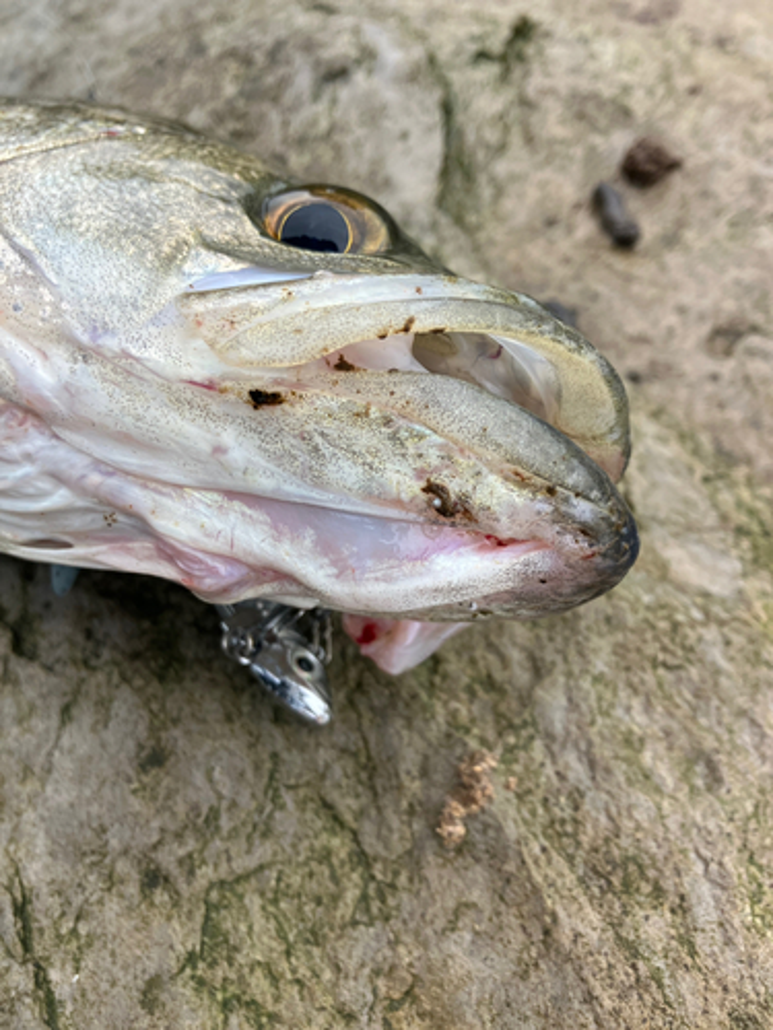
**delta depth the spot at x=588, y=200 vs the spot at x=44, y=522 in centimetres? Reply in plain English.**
Seen from the camera, the spot at x=588, y=200 lies further off than the spot at x=44, y=522 by about 8.5 centimeters.

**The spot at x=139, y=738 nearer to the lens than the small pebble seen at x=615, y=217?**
yes

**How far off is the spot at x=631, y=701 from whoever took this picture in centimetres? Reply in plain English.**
Relative to the camera, the spot at x=631, y=701 sits at a depth of 15.3 centimeters.

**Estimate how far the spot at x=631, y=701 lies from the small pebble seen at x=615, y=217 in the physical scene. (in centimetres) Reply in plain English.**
distance from the small pebble seen at x=615, y=217 to the spot at x=631, y=701 is roughly 9.8 centimeters

